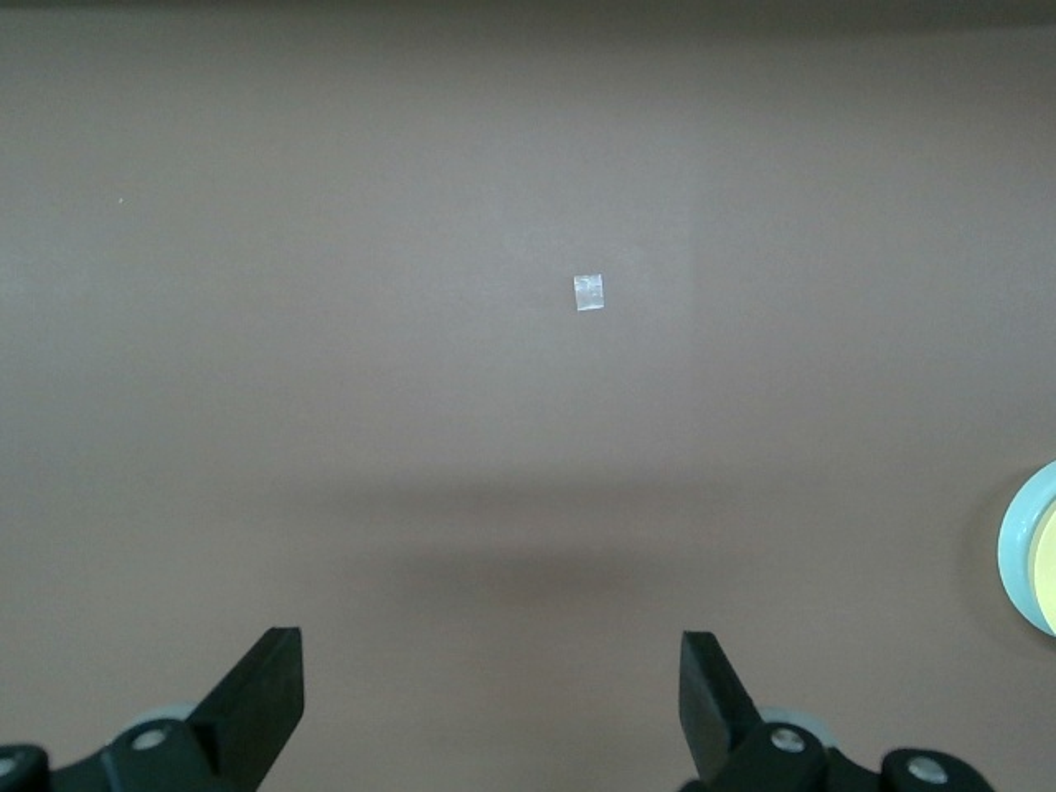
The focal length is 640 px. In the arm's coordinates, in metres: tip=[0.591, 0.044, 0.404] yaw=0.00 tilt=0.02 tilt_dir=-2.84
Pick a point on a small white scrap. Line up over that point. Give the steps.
Small white scrap: at (588, 284)
Spot straight below the gripper: (532, 429)
Gap right in the picture ≈ 0.052 m
Gap up in the picture ≈ 0.127 m
Picture right, in the arm's axes = (cos(yaw), sin(yaw)) = (cos(0.00), sin(0.00)) = (1.000, 0.000)
Picture up, in the arm's axes = (-sin(yaw), cos(yaw)) = (0.000, 1.000)
Move = gap right × picture right + gap up × picture up = 0.052 × (1.000, 0.000) + 0.127 × (0.000, 1.000) = (0.052, 0.127) m
New position = tip + move = (0.591, 0.044) + (0.052, 0.127) = (0.643, 0.171) m
Distance to move = √(0.052² + 0.127²) = 0.137 m
Already lined up (within 0.02 m)? 0.137 ≥ 0.02, so no
